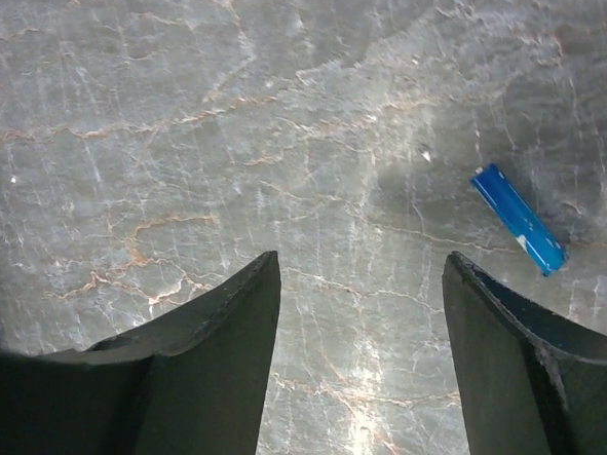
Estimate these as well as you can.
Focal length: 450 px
Q1. What's the forward offset of the bright blue battery from the fingertips along the tool axis, in millimeters? Number only.
A1. 7

Q2. From the wrist camera, does the bright blue battery show up left or right of the gripper?
A2. right

